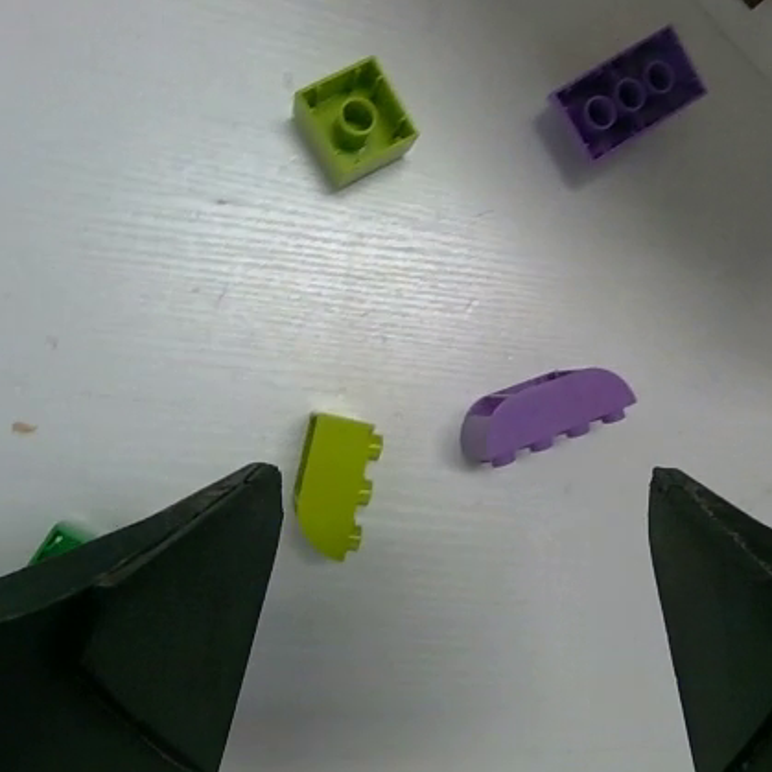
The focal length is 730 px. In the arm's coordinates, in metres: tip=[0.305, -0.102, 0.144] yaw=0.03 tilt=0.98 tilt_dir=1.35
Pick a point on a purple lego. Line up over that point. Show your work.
Purple lego: pixel (549, 413)
Spot straight below the gripper: (369, 465)
Gap right in the picture ≈ 0.066 m
Gap up in the picture ≈ 0.018 m
Picture right, in the arm's axes = (cos(yaw), sin(yaw)) = (cos(0.03), sin(0.03)) = (1.000, 0.030)
Picture up, in the arm's axes = (-sin(yaw), cos(yaw)) = (-0.030, 1.000)
Move = gap right × picture right + gap up × picture up = 0.066 × (1.000, 0.030) + 0.018 × (-0.030, 1.000) = (0.065, 0.020) m
Target = tip + move = (0.305, -0.102) + (0.065, 0.020) = (0.370, -0.082) m
Length of the move = √(0.065² + 0.020²) = 0.068 m
Lined up before moving (within 0.02 m)? 0.068 ≥ 0.02, so no
